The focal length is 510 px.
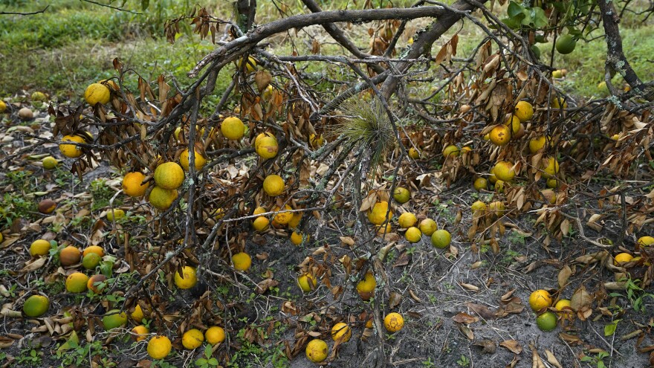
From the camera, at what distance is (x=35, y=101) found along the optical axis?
4938 millimetres

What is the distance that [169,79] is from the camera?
4.88 meters

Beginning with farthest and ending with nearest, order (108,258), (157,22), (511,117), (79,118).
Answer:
(157,22) → (108,258) → (511,117) → (79,118)

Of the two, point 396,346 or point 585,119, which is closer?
point 396,346

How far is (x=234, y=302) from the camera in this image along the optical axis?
2814mm

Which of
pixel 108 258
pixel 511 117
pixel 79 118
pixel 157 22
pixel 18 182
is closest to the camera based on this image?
pixel 79 118

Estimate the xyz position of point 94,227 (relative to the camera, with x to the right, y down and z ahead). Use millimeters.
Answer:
(-1407, 266, 3090)

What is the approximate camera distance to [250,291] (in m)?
2.96

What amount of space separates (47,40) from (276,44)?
9.41ft

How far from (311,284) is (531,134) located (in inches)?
58.2

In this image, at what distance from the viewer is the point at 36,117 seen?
187 inches

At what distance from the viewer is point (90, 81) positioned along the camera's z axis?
5184mm

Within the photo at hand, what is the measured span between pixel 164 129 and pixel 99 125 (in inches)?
12.1

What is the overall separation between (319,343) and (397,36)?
184cm

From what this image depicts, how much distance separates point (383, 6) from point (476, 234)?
3247mm

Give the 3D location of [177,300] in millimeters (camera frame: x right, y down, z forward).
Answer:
(-865, 674, 2947)

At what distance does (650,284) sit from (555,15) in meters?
1.57

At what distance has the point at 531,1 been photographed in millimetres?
2816

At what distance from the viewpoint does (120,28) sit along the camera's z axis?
6.57 m

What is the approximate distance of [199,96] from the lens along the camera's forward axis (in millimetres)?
2137

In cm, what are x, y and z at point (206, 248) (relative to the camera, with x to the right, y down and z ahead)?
(-57, 30, 240)

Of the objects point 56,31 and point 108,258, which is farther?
point 56,31

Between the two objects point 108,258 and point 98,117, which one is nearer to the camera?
point 98,117
